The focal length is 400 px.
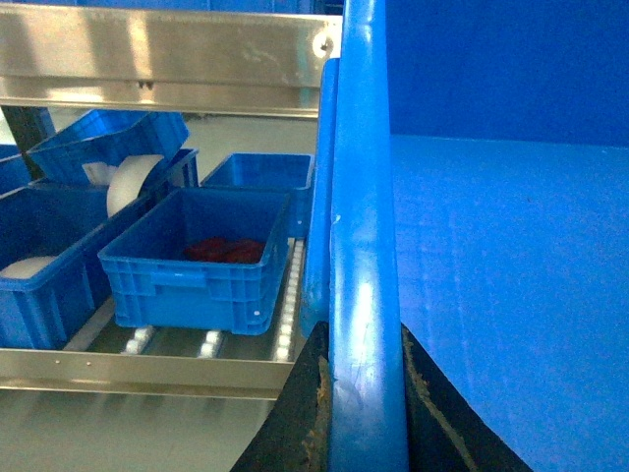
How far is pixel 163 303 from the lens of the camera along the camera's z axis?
76.7 centimetres

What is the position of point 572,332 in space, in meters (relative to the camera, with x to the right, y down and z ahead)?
(0.155, 0.055, 0.247)

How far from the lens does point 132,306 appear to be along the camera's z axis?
0.773 meters

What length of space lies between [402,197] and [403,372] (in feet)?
0.734

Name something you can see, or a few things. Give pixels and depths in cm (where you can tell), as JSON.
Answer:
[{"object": "box", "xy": [511, 296], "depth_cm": 25.6}, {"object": "small blue crate", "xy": [201, 260]}, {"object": "white roll", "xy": [129, 181]}, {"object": "roller shelf", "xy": [148, 374]}]

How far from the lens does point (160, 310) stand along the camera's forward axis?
0.777m

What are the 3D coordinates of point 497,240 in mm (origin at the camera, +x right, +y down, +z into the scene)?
(121, -3, 277)

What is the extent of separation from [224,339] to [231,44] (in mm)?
579

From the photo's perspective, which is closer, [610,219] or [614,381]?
[614,381]

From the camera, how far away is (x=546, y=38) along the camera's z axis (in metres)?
0.237

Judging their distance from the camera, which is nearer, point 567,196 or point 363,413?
point 363,413

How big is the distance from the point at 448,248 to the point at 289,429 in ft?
0.749

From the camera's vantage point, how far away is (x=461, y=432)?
64mm

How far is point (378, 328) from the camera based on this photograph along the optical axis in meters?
0.084

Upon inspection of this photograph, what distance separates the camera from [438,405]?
6.8cm

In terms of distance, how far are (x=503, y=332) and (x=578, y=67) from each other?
0.180 metres

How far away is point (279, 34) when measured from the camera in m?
0.385

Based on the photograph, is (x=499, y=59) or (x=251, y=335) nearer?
(x=499, y=59)
